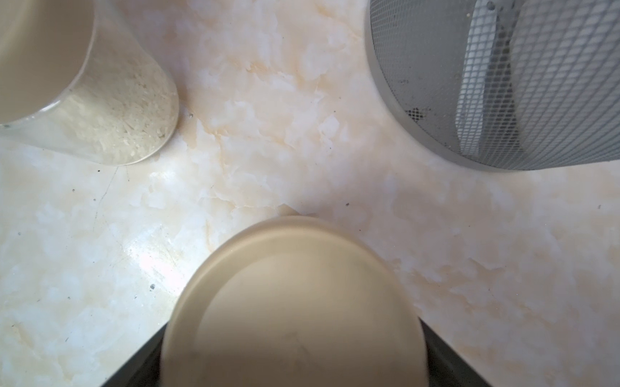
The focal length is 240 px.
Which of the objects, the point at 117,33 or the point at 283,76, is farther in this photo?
the point at 283,76

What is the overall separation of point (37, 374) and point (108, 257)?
3.47 inches

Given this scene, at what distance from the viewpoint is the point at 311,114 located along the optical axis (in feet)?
0.648

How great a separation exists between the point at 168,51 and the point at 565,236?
352mm

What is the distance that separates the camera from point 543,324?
202 millimetres

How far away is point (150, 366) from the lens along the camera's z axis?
0.070m

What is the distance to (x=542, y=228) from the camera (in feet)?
0.685

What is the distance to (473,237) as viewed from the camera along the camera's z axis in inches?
7.96

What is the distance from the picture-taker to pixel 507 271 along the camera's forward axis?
202 millimetres

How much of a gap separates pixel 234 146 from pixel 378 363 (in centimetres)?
16.4

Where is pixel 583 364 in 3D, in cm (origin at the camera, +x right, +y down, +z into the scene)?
(20.9, 12.3, 20.1)

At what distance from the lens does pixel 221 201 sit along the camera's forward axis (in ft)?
0.604

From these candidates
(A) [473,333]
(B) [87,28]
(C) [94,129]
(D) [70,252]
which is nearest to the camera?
(B) [87,28]

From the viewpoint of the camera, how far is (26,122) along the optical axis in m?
0.092

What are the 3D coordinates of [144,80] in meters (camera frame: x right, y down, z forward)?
(-0.095, -0.060, 0.132)

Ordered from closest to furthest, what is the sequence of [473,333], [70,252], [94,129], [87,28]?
[87,28], [94,129], [70,252], [473,333]

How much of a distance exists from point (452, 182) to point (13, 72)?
254 millimetres

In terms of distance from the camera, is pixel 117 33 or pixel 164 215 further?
pixel 164 215

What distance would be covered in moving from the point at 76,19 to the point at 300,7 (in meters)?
0.166

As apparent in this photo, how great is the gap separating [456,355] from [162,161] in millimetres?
203

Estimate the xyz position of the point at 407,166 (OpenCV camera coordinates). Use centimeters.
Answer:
(7.8, -2.0, 20.2)

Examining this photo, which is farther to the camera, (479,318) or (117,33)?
(479,318)

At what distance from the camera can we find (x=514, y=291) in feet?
0.661
